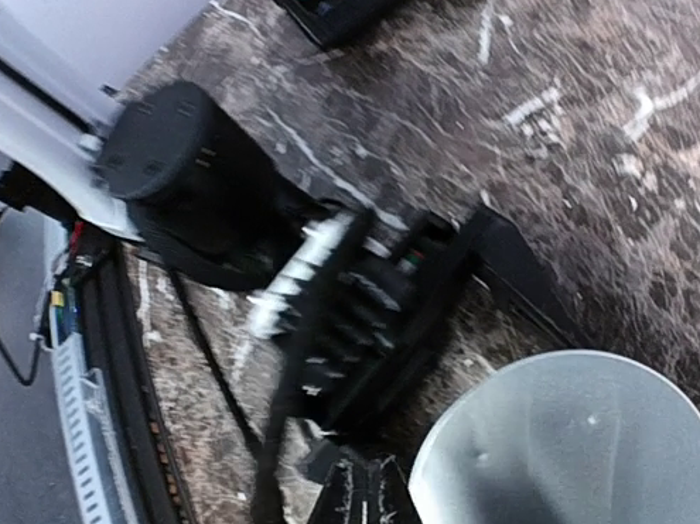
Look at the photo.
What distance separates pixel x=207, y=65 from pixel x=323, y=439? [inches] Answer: 16.2 inches.
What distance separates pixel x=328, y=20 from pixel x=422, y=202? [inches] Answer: 6.3 inches.
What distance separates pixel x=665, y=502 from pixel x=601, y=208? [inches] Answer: 6.5 inches.
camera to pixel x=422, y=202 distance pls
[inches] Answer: 10.9 inches.
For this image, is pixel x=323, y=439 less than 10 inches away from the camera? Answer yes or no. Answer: Yes.
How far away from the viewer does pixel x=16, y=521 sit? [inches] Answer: 14.2 inches.
